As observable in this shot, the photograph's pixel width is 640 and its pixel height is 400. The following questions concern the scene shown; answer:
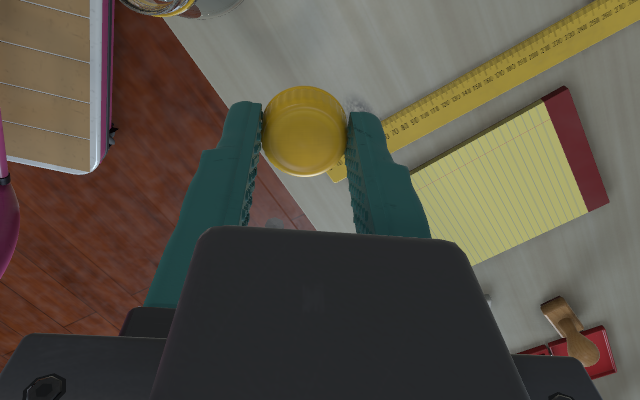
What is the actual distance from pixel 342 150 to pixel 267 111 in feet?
0.10

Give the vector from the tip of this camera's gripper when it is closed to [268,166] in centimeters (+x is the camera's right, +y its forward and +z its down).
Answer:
(-14.5, 114.2, -7.1)

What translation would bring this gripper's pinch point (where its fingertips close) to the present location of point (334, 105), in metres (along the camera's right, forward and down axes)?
(0.011, -0.011, -0.006)

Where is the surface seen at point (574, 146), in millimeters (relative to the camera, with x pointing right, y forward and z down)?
(239, 421, -50)

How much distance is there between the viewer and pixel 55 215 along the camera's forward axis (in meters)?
1.38

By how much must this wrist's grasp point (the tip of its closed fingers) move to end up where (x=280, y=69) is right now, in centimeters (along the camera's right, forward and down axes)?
(-2.8, 21.2, -8.3)

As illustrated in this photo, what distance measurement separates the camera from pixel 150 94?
3.846ft

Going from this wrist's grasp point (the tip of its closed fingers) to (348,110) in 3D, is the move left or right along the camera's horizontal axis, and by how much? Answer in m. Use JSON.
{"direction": "right", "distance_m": 0.031}

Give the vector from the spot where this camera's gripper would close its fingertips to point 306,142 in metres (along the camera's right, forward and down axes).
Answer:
(0.001, -0.009, 0.007)

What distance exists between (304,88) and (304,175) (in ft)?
0.10

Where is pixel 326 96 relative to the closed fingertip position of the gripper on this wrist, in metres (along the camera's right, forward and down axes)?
(0.008, -0.010, -0.009)

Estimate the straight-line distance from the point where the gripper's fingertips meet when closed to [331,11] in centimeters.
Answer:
22.4

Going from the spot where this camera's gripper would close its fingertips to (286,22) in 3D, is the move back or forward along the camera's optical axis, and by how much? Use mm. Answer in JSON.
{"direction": "forward", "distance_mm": 190}

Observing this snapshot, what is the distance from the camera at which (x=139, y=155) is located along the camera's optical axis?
127.4 cm

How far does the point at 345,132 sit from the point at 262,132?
29mm

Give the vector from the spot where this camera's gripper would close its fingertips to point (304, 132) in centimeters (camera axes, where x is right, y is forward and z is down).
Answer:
(0.0, -1.2, 0.4)

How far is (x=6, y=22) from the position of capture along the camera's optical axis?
88.1 cm

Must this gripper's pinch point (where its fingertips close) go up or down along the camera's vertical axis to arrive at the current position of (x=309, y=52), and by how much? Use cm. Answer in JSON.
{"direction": "up", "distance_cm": 9.5}

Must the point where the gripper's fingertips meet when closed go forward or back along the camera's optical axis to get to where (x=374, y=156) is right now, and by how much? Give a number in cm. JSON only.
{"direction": "back", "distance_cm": 3.2}

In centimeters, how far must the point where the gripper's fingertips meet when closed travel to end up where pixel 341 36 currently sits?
22.6
